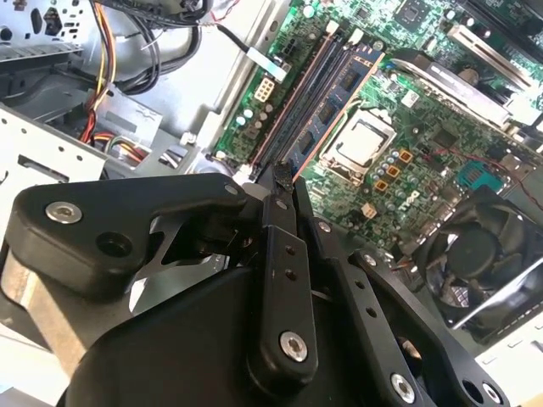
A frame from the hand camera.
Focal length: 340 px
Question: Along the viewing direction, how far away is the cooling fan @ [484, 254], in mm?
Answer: 255 mm

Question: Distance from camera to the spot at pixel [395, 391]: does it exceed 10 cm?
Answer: No

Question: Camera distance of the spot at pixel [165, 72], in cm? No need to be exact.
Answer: 31 cm

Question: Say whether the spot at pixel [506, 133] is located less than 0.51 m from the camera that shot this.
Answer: Yes

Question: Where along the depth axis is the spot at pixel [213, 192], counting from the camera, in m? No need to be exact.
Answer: 0.11 m

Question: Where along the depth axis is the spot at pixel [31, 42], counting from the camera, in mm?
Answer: 245 mm

